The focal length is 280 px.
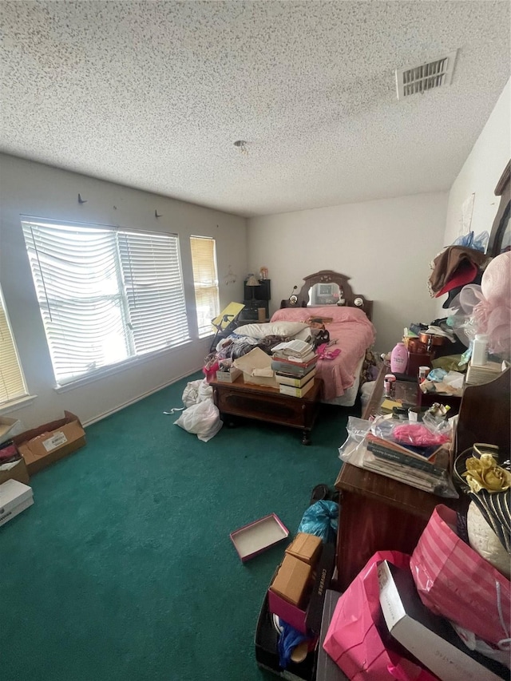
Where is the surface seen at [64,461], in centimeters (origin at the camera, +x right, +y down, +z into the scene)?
(-153, 96, 221)

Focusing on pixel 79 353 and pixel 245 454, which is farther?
pixel 79 353

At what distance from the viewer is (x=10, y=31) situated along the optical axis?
1.04 metres

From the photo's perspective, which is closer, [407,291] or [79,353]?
[79,353]

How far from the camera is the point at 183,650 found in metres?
1.09

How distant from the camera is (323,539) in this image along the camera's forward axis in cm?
127

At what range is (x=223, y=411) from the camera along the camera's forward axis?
2.54m

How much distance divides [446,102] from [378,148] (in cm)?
66

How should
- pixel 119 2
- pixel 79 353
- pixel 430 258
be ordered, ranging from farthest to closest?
pixel 430 258, pixel 79 353, pixel 119 2

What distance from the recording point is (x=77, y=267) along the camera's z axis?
2625mm

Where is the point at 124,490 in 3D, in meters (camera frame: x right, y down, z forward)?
(-0.90, 1.03, 1.90)

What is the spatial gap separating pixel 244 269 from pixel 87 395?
3.27 metres

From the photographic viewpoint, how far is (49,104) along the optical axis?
1483 millimetres

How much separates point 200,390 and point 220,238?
258cm

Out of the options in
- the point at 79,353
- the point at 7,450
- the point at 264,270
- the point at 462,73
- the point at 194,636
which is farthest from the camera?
the point at 264,270

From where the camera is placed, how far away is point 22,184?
219 centimetres

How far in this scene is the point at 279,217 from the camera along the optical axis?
183 inches

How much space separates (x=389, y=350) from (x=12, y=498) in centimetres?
450

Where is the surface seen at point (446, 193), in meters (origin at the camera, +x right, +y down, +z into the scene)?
(2.47, -1.89, 3.58)

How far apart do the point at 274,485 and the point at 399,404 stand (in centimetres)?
103

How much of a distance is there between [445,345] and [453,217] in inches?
88.3

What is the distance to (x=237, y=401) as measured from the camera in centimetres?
251

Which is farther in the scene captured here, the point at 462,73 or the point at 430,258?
the point at 430,258
